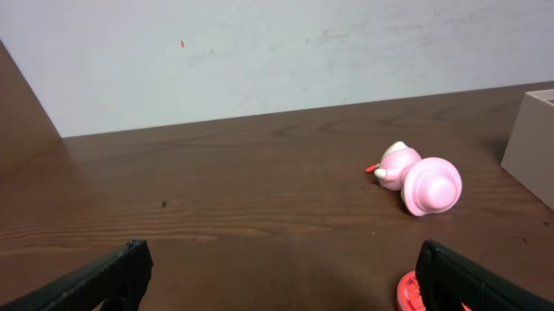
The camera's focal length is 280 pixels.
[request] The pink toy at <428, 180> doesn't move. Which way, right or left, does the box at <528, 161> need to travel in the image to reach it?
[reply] left
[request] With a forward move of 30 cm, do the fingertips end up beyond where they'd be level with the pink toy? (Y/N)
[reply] Y
